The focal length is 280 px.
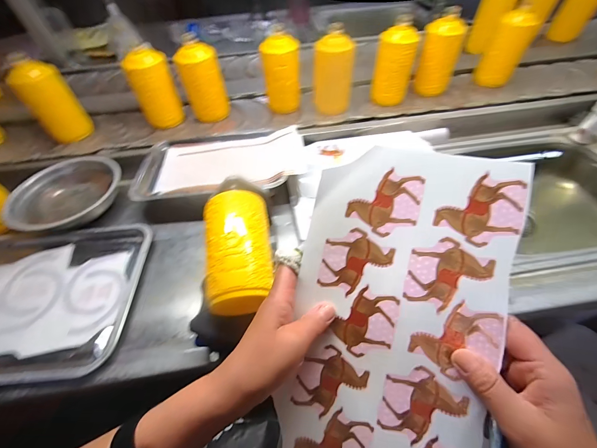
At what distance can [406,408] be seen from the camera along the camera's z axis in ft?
0.79

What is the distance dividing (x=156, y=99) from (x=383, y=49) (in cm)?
56.9

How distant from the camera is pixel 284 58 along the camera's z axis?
0.66 meters

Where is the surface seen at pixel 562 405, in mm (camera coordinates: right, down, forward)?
(183, 126, 194)

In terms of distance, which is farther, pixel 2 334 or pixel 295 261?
pixel 2 334

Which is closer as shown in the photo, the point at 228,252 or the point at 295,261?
the point at 295,261

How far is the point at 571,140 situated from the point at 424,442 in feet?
2.66

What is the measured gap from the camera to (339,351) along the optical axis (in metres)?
0.26

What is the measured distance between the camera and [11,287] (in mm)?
496

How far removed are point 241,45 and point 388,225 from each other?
46.82 inches

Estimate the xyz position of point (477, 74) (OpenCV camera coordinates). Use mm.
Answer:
(518, -433, 811)

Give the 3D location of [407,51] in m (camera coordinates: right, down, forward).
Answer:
(0.263, -0.414, 0.674)

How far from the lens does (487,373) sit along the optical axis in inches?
8.45

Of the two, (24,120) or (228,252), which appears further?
(24,120)

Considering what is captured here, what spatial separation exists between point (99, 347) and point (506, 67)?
1116 mm

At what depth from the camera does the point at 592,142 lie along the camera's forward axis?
0.68 meters

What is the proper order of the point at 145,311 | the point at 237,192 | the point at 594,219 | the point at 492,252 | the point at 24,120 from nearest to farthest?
the point at 492,252
the point at 237,192
the point at 145,311
the point at 594,219
the point at 24,120

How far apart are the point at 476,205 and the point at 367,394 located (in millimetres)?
194

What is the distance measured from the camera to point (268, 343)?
0.721 feet

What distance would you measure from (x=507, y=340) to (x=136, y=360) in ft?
1.45

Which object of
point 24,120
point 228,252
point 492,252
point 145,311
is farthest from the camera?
point 24,120

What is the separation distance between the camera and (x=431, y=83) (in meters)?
0.76

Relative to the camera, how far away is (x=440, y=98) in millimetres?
781
